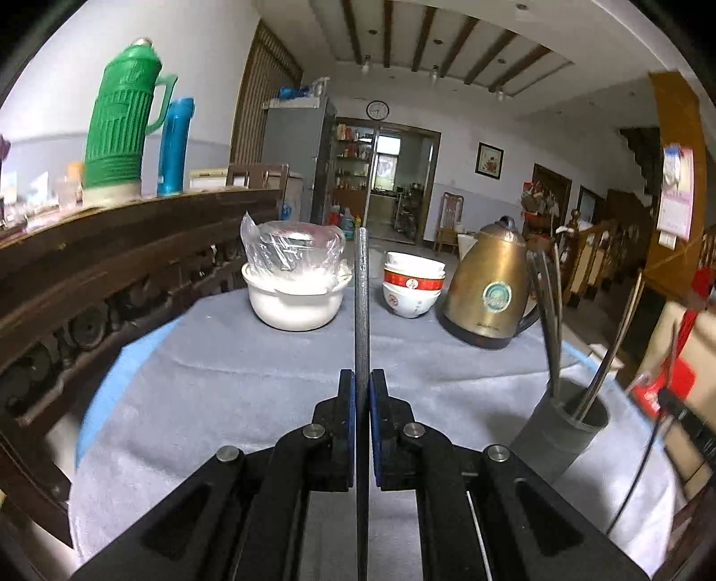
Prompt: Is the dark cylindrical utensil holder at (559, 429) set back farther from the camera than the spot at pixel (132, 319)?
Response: No

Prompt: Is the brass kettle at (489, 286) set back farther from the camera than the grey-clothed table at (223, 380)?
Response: Yes

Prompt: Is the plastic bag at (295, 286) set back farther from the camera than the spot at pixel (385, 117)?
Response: No

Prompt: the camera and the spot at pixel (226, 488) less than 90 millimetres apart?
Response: Yes

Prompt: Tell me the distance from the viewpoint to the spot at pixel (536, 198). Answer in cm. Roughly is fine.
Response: 394 centimetres

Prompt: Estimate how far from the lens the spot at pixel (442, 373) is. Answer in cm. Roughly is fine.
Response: 38 centimetres

